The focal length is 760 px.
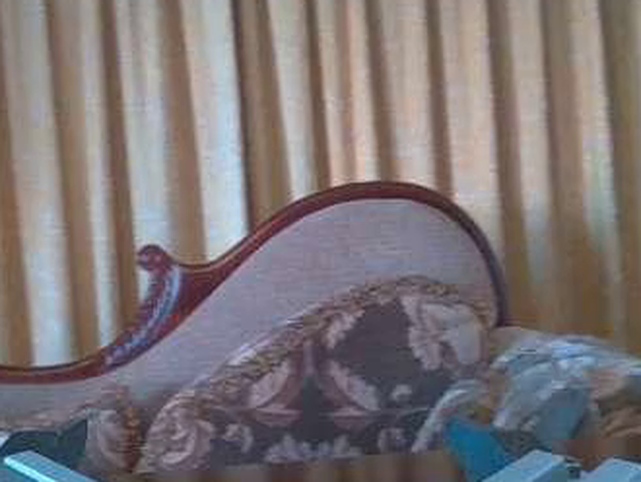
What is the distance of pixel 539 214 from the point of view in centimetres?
243.8

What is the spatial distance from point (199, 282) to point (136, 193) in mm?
590

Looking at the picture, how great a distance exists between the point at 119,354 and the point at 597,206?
154.4 centimetres

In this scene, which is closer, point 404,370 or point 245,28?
point 404,370

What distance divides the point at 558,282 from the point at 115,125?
144.3 cm

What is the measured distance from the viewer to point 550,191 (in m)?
2.446

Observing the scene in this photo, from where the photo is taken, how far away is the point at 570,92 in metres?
2.461

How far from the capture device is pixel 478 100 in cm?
241.5

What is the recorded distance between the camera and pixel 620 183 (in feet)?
8.096

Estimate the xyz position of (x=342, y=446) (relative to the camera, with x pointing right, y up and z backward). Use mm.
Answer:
(41, -394, -1464)

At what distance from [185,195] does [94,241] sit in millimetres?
310

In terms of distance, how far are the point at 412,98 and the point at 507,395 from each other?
141.1cm

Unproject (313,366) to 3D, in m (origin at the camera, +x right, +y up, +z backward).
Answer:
(-0.015, -0.248, -1.506)

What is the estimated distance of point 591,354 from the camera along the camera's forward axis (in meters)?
1.382

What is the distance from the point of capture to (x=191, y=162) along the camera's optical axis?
2.277 metres

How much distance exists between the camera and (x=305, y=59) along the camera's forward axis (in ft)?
7.696

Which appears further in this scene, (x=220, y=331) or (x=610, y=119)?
(x=610, y=119)

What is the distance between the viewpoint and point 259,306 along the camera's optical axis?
171.4cm

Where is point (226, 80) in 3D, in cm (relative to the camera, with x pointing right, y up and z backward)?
(-28.2, 47.6, -225.2)

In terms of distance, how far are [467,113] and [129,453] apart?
1482mm

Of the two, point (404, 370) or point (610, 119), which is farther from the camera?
point (610, 119)
